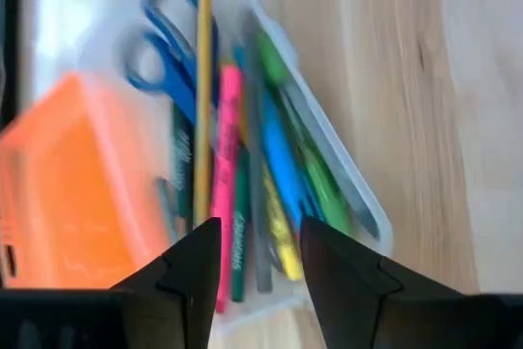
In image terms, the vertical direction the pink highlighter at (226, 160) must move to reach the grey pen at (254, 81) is up.
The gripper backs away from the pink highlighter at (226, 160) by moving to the right.
